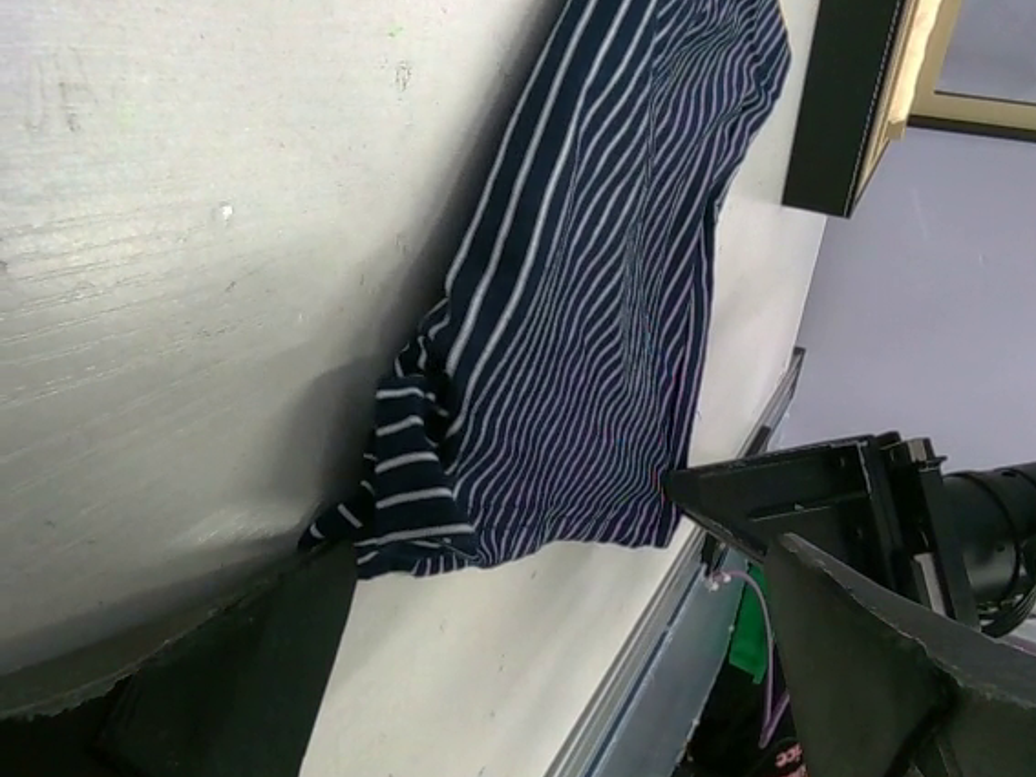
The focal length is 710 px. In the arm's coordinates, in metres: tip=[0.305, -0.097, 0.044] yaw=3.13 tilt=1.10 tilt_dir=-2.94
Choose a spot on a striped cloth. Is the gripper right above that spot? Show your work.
Striped cloth: at (534, 412)
Going straight down, the gripper lands at: (393, 480)
Error right in the image ≈ 0.046 m
Error up in the image ≈ -0.006 m (measured in the arm's xy plane; from this camera angle, the point appears above the landing spot)
Image right, in the arm's axes = (cos(yaw), sin(yaw)) = (cos(3.13), sin(3.13)) = (-1.000, 0.012)
Image up, in the arm's axes = (-sin(yaw), cos(yaw)) = (-0.012, -1.000)
Move = error right * image right + error up * image up = 0.046 * (-1.000, 0.012) + (-0.006) * (-0.012, -1.000) = (-0.046, 0.007) m
New position = tip + move = (0.305, -0.097) + (-0.046, 0.007) = (0.259, -0.090) m
Distance to move = sqrt((-0.046)^2 + 0.007^2) = 0.047 m
Lined up (within 0.02 m)? 0.047 >= 0.02, so no
